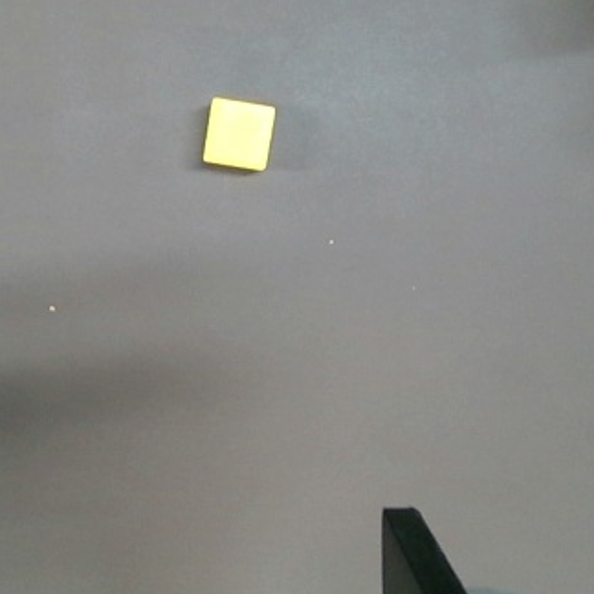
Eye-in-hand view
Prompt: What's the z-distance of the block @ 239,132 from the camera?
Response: 53.9 centimeters

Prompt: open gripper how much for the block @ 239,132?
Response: 5.1 centimeters

